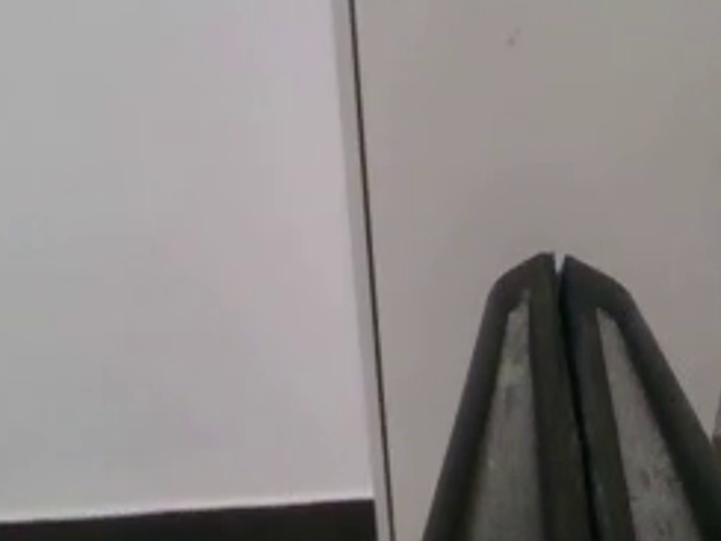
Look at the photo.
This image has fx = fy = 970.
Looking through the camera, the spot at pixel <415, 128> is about 0.529 m away.
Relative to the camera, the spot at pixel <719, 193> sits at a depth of 0.557 m.
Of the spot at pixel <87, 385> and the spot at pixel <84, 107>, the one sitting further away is the spot at pixel <87, 385>.
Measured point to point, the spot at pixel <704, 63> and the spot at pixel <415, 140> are 0.161 m apart.
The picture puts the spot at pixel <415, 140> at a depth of 0.532 m.
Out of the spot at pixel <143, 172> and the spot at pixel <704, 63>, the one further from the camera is the spot at pixel <143, 172>.
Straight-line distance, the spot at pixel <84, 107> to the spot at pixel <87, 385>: 0.292 m.
